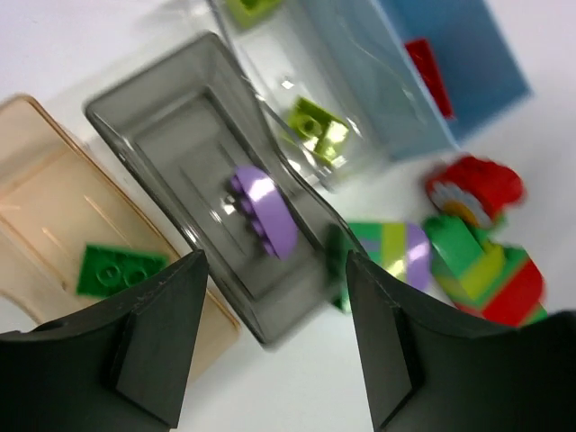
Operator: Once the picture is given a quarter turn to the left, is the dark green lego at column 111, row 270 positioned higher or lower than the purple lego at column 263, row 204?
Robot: lower
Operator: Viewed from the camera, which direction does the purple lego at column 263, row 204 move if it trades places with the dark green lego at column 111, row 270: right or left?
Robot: left
